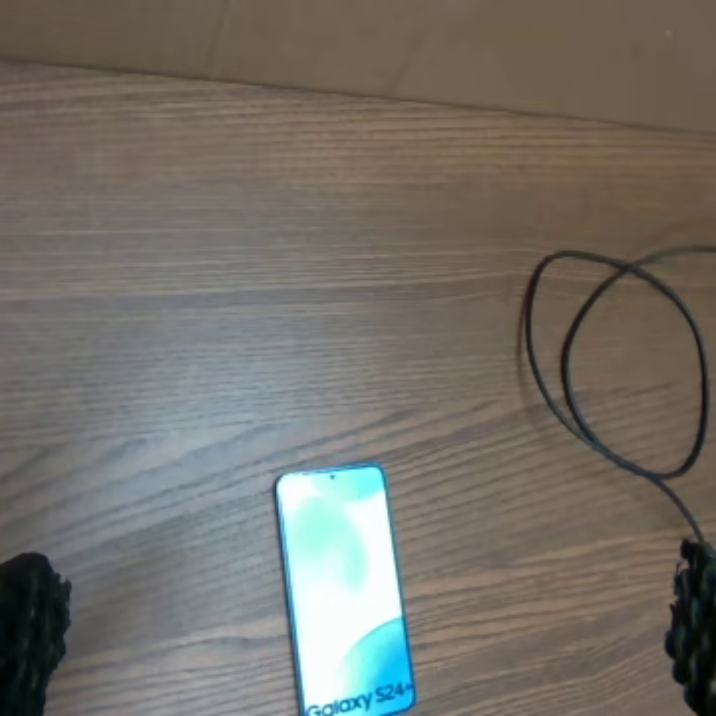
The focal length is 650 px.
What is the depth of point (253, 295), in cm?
44.8
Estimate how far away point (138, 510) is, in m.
0.388
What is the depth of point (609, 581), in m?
0.503
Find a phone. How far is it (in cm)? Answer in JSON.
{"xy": [355, 667], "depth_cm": 40.7}
